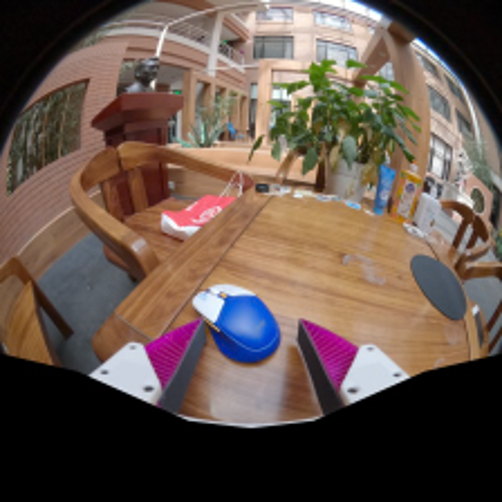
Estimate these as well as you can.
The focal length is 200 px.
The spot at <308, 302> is 0.000m above the table.
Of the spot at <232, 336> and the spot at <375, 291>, the spot at <375, 291> is lower.
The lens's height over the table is 0.192m.
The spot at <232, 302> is 0.033m above the table.
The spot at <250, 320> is 0.032m above the table.
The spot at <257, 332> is 0.028m above the table.
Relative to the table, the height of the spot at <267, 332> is 0.025m.
